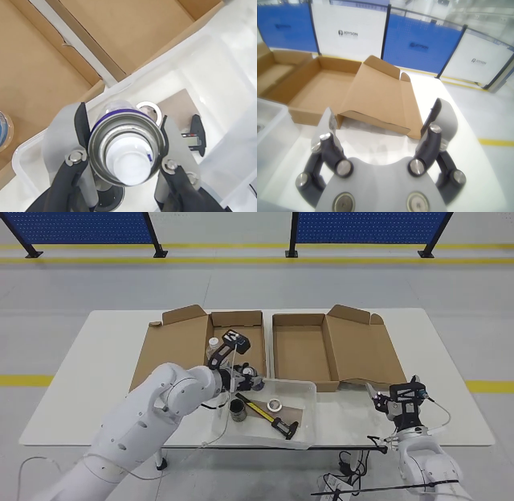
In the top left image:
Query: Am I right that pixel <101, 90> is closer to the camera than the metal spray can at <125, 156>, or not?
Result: No.
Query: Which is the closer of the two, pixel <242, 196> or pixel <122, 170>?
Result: Pixel <122, 170> is the nearer one.
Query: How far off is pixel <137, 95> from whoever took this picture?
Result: Close to 31.4 centimetres.
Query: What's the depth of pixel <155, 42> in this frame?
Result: Depth: 34.1 centimetres.
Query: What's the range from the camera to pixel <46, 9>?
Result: Roughly 31.7 centimetres from the viewpoint.
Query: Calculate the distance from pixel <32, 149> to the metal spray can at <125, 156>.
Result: Straight line: 14.3 centimetres.
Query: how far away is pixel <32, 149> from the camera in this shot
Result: It's roughly 18.9 centimetres from the lens.
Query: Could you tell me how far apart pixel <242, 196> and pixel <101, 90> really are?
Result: roughly 79.3 centimetres
